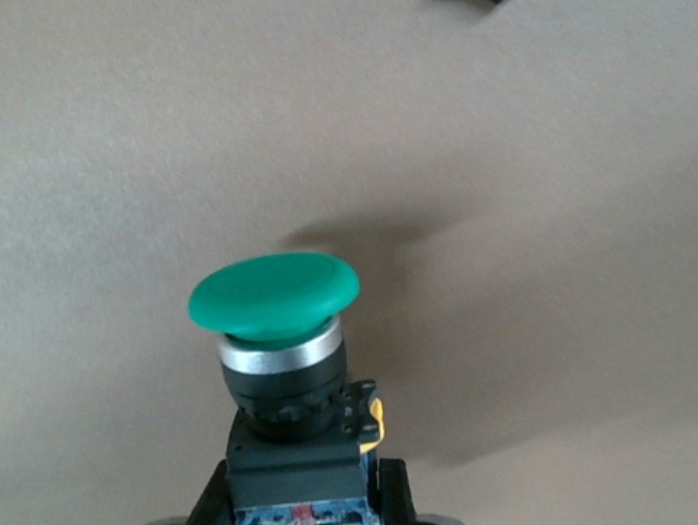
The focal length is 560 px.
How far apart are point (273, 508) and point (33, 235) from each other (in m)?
0.105

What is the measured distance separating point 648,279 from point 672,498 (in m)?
0.073

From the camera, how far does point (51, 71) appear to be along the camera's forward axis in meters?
0.148

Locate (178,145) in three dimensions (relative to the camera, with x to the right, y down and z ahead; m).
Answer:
(-0.046, -0.031, 0.151)

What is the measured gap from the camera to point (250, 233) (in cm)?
15.7

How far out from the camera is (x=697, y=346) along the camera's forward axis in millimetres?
154

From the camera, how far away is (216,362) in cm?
17.0

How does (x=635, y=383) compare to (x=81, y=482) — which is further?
(x=81, y=482)

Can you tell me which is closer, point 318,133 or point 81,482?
point 318,133

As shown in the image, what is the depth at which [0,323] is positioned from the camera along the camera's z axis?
173mm

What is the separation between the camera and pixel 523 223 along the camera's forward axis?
0.149 m

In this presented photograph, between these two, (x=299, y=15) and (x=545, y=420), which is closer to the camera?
(x=299, y=15)

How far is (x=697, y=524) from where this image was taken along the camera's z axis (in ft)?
0.561

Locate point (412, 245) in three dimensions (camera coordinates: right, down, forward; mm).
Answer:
(17, -5, 154)

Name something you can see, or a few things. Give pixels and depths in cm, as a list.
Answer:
- green-capped button [282,376]: 12.2 cm

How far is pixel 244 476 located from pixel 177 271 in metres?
0.063

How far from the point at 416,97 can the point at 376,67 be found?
13 mm

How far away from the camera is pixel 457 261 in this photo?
0.154m
